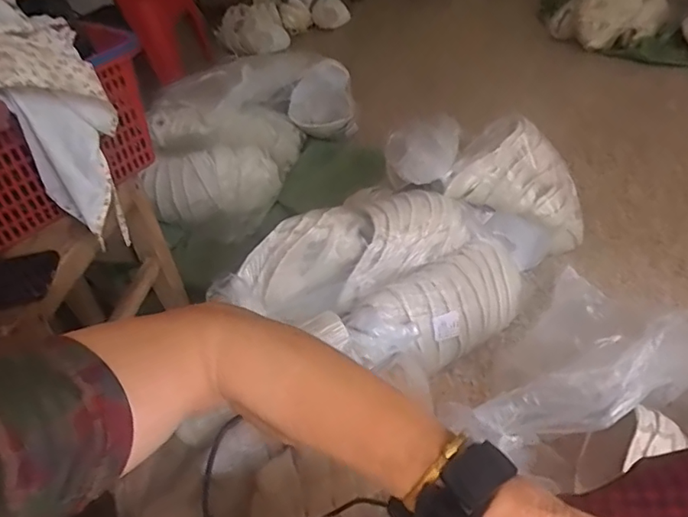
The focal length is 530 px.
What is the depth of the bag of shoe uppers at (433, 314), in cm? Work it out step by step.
Endpoints: (356, 360), (512, 261)
Real size ≈ 32.2 cm
Size in pixels = √((512 - 356)² + (360 - 261)²) = 185 px
Distance = focal length · real size / size in pixels = 530 · 32.2 / 185 = 92.2 cm
